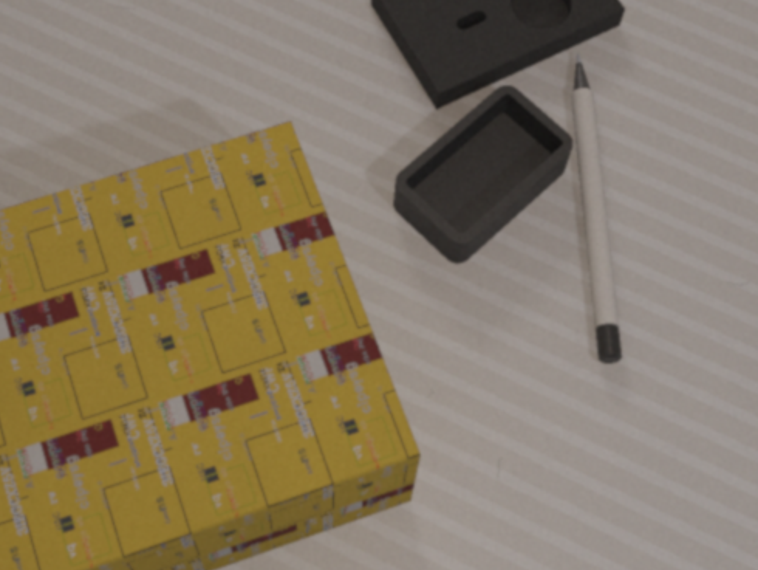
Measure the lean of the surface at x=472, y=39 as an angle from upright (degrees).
90
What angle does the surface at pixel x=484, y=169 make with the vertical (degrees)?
90
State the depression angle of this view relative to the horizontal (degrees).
67
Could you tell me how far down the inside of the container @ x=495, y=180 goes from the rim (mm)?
16
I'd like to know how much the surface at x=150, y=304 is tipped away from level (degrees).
0
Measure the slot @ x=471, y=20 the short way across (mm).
6
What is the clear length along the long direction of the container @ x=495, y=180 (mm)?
62
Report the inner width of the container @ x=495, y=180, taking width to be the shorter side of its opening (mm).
33
